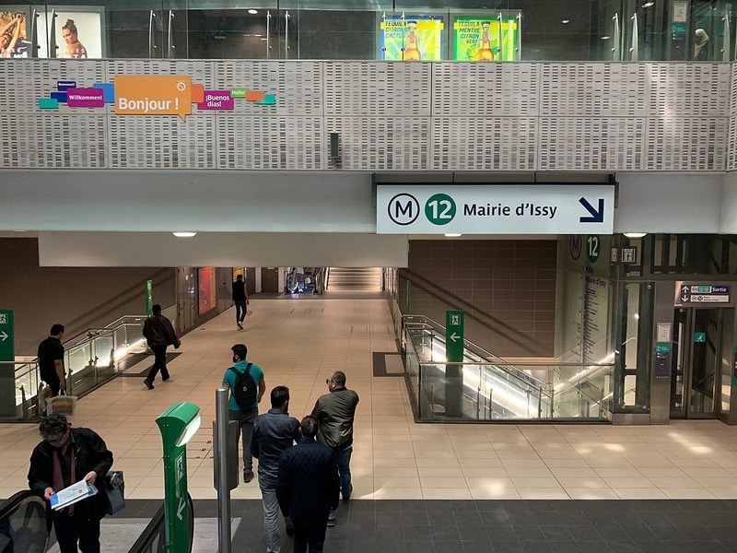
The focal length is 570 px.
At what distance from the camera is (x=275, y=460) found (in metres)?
4.42

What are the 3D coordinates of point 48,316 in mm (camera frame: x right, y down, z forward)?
(-8029, 1005, 14336)

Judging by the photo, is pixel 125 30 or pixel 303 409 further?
pixel 303 409

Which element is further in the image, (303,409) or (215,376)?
(215,376)

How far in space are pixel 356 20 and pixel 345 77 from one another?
0.70 meters

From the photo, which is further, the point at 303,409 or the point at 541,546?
the point at 303,409

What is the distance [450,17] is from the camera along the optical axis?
5.86m

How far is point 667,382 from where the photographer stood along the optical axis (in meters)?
7.73

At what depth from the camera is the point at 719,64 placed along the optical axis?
5.64 m

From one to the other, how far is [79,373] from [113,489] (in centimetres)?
602

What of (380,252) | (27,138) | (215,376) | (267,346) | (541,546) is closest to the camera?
(541,546)

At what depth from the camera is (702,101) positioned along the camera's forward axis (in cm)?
566

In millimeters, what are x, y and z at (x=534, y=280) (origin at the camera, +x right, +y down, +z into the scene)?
(3873, 97, 13312)

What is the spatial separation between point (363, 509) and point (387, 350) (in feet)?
24.8

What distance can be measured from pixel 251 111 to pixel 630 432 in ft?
20.1

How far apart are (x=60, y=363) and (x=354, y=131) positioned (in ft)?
16.1

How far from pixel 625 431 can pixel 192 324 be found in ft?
37.7

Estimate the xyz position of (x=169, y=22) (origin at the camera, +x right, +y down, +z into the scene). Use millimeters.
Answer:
(-1990, -2532, 5703)

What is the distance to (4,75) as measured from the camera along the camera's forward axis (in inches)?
220

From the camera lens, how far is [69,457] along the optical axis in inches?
145

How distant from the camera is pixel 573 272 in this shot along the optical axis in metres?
10.6

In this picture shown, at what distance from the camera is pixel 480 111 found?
5.64m

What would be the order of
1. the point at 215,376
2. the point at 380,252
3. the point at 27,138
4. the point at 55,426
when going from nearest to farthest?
the point at 55,426 → the point at 27,138 → the point at 380,252 → the point at 215,376
